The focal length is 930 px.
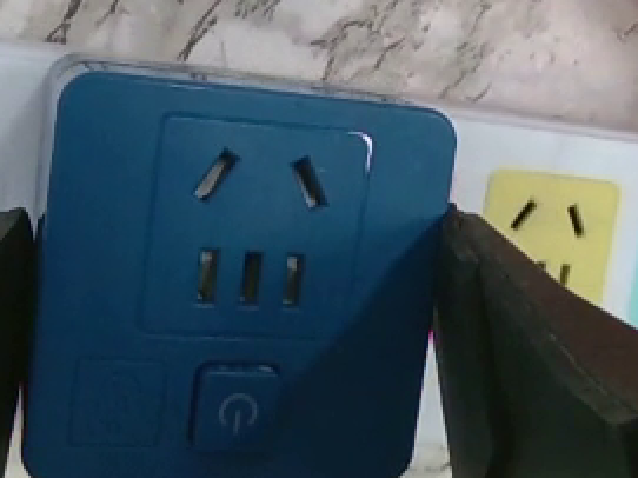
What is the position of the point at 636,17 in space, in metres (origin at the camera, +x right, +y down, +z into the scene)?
(0.084, -0.059, 0.241)

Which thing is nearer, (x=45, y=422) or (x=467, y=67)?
(x=45, y=422)

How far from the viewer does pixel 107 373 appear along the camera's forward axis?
0.425 ft

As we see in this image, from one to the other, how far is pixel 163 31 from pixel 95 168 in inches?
3.66

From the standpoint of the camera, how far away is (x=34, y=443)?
129mm

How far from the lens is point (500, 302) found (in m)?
0.109

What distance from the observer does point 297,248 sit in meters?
0.134

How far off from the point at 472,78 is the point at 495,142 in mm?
32

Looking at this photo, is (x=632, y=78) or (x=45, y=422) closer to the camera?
(x=45, y=422)

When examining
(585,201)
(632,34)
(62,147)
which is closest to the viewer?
(62,147)

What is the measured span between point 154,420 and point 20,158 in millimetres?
70

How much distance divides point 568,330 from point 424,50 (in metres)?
0.140

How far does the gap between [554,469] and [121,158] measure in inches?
2.65

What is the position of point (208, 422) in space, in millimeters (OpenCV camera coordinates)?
(-16, 26, 135)

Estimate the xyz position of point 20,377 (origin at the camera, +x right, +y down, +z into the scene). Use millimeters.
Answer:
(-43, 20, 135)

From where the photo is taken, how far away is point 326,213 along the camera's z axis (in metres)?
0.134

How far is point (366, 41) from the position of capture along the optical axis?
8.74 inches

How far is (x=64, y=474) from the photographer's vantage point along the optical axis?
0.431 feet

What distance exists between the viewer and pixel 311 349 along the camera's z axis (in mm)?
138

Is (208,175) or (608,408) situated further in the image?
(208,175)

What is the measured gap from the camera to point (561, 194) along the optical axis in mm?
213

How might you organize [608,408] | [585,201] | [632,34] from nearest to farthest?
1. [608,408]
2. [585,201]
3. [632,34]

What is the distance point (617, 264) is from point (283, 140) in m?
0.120
